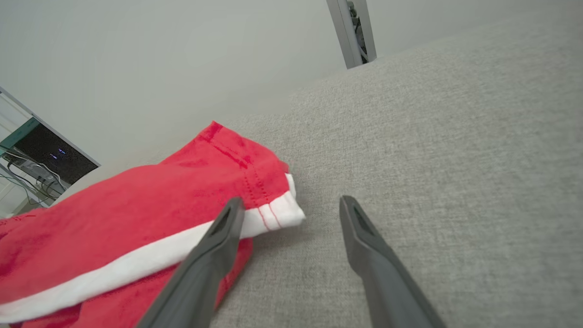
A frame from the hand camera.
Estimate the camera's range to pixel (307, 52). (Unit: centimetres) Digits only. 53.5
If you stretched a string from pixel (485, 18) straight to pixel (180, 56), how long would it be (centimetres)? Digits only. 63.2
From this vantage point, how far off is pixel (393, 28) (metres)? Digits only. 0.487
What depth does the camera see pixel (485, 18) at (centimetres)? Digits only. 43.9
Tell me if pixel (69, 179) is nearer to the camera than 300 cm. Yes.
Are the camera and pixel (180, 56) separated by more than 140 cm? No.
